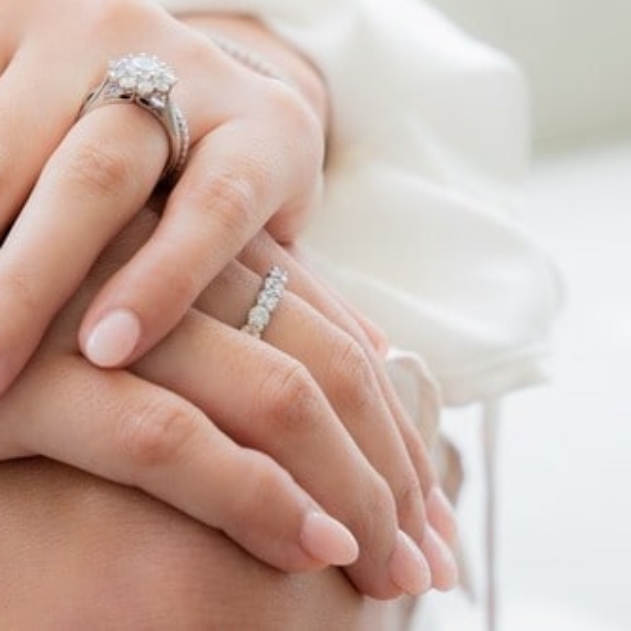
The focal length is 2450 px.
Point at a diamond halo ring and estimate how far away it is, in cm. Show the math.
Pixel: (148, 97)
Edges: (112, 59), (188, 154)
Span in pixels = sqrt((188 - 112)^2 + (154 - 59)^2) = 122 px
Real span ≈ 2.2 cm
Depth = focal length * real span / span in pixels = 2450 * 2.2 / 122 = 44.2 cm
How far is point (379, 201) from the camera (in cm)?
55.3
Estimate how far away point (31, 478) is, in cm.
42.1
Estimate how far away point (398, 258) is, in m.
0.545
